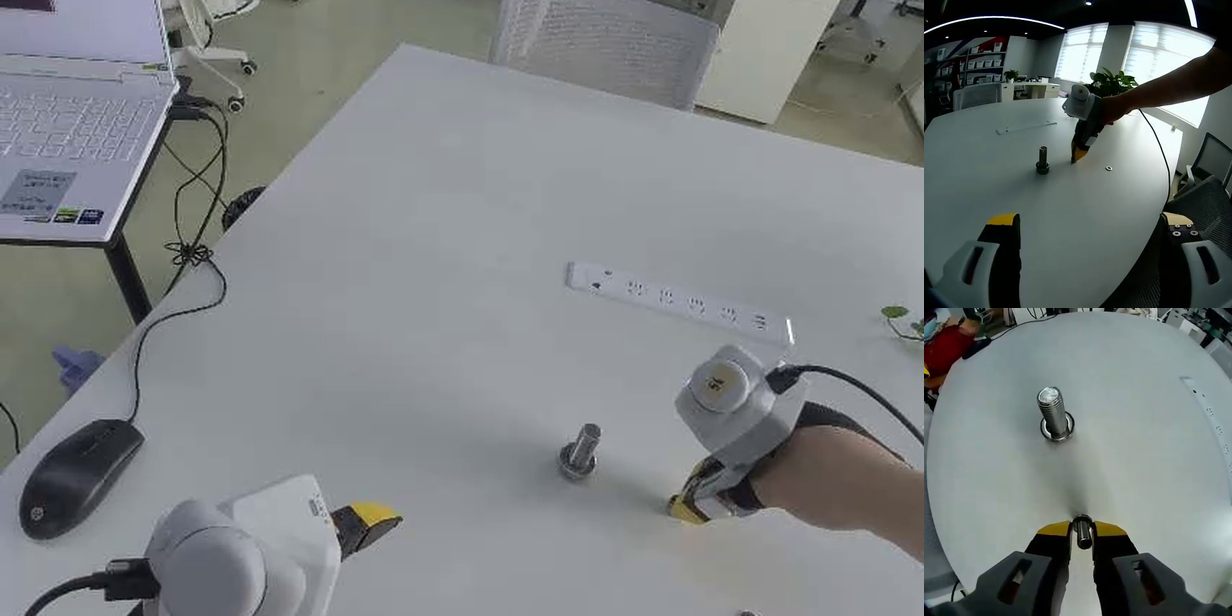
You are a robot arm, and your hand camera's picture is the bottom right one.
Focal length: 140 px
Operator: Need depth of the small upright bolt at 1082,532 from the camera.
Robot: Approximately 9.5 cm
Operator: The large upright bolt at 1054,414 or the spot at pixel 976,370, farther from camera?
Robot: The spot at pixel 976,370
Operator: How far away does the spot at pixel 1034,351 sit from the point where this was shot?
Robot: Approximately 19.5 cm
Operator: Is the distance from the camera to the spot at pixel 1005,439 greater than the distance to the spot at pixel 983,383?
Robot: No
